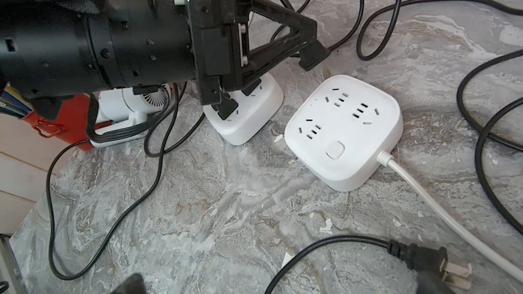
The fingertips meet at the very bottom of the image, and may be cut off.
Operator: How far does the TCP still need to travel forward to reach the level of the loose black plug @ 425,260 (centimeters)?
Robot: about 7.3 centimeters
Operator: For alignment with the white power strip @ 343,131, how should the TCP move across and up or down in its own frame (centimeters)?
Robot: right: 5.6 centimeters and down: 2.9 centimeters
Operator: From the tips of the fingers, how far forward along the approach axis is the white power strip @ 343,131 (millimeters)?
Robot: about 175 millimeters
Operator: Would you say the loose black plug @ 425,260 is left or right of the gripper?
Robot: right
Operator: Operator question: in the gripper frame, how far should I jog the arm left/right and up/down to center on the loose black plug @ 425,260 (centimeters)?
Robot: right: 9.9 centimeters and down: 7.2 centimeters
